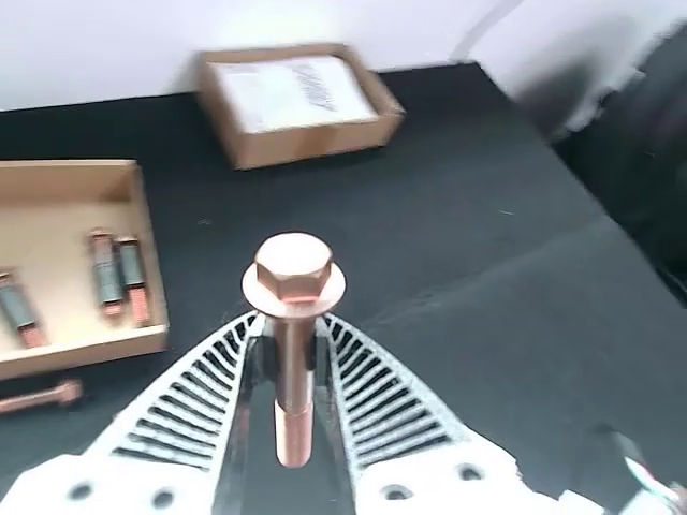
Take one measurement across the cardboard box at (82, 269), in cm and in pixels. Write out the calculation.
True span ≈ 15.5 cm
Endpoints: (81, 160), (84, 365)
Span in pixels = √((84 − 81)² + (365 − 160)²) = 205 px
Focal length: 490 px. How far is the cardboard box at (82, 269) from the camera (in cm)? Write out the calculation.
Distance = focal length × true span ÷ span in pixels = 490 × 15.5 ÷ 205 = 37.0 cm
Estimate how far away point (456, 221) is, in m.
0.557
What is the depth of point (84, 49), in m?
0.421
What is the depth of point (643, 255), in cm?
64.6
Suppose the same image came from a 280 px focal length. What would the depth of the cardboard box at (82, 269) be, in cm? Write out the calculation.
Distance = focal length × true span ÷ span in pixels = 280 × 15.5 ÷ 205 = 21.2 cm
